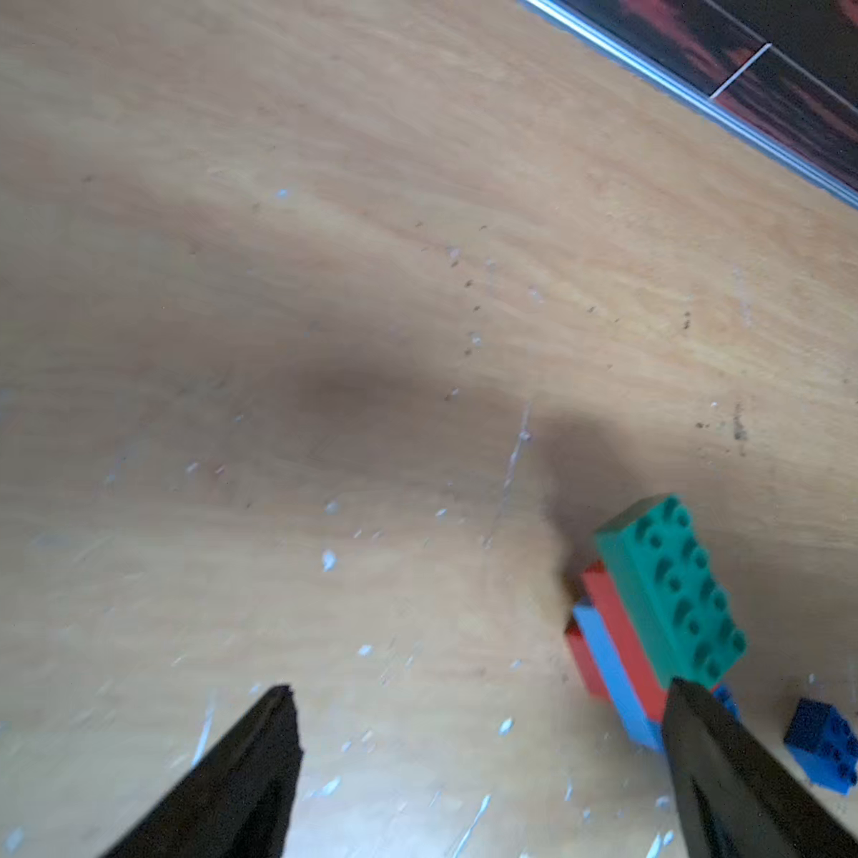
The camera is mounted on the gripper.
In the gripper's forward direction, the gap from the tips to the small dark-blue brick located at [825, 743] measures 0.107 metres.
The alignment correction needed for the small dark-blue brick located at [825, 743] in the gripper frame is 0.200 metres to the right and 0.182 metres down.
